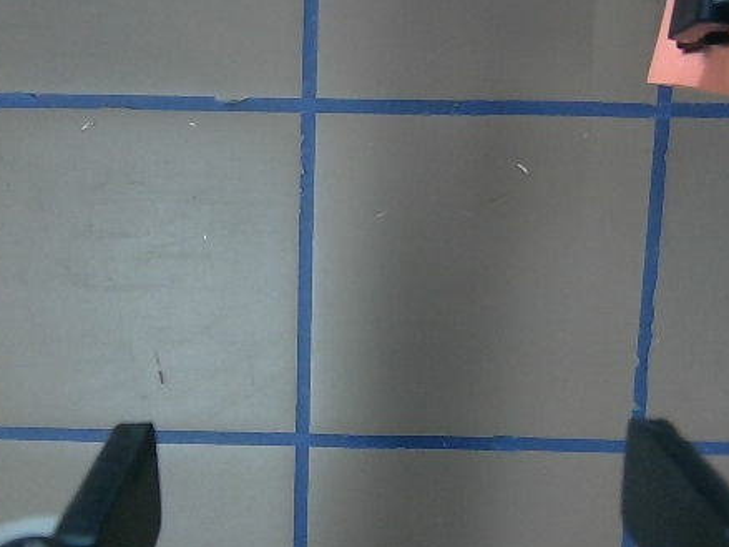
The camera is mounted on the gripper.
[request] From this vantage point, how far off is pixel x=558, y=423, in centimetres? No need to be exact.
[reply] 56 cm
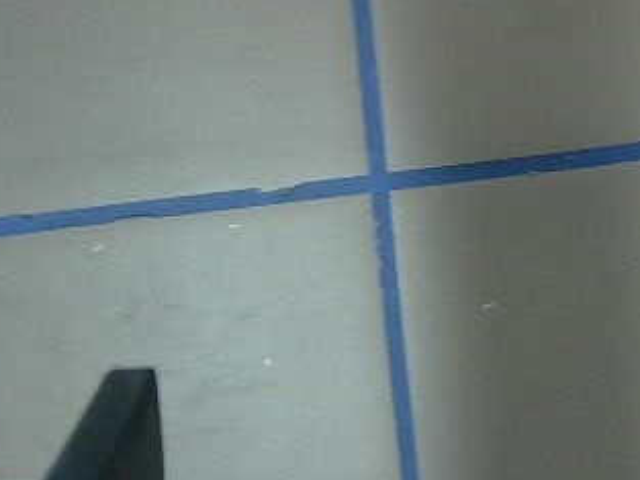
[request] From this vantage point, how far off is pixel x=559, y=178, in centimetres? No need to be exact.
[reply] 49 cm
